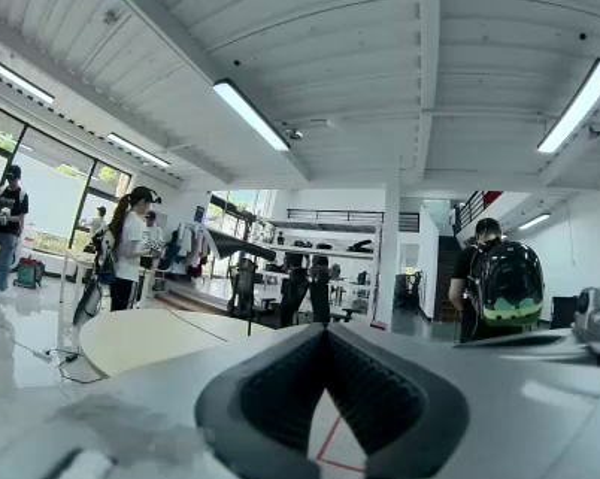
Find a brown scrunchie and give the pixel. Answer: The camera can't see the brown scrunchie from here.
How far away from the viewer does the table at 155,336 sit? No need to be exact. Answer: Approx. 0.8 m
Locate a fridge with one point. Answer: I can't tell, because I don't see any fridge.
